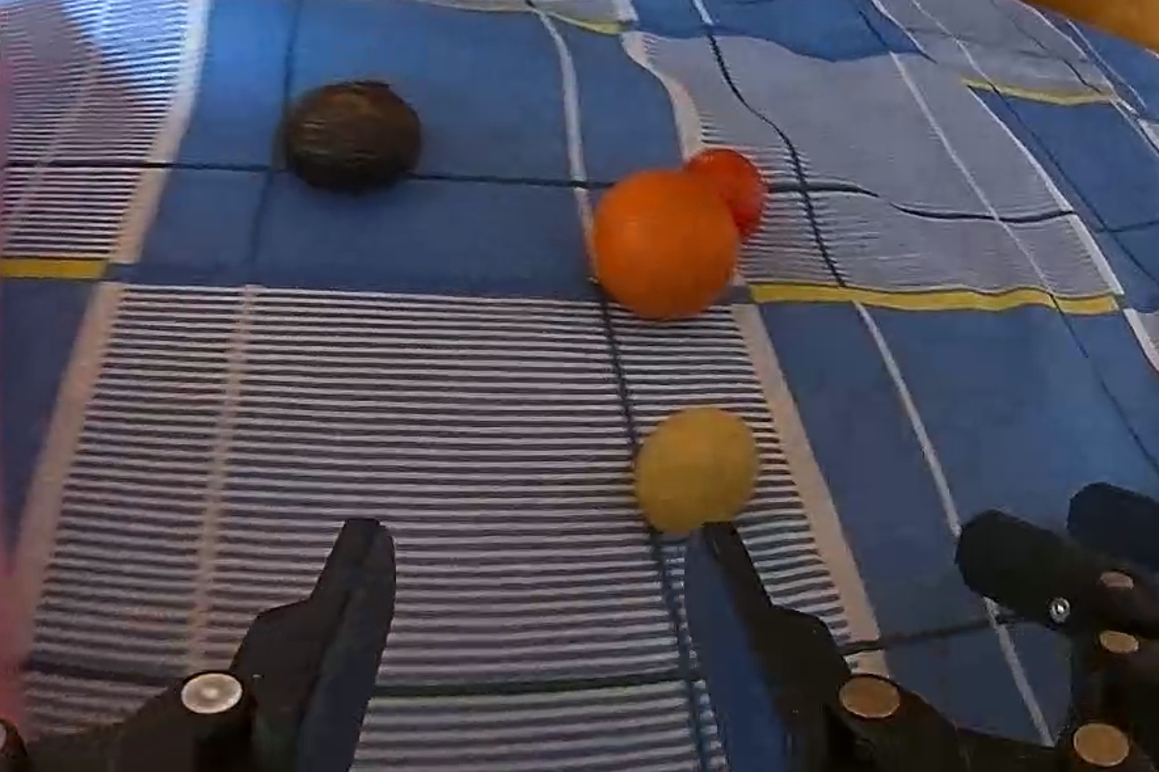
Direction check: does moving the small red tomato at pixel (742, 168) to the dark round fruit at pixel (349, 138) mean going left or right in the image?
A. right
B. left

B

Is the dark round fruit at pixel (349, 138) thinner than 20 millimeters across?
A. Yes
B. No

B

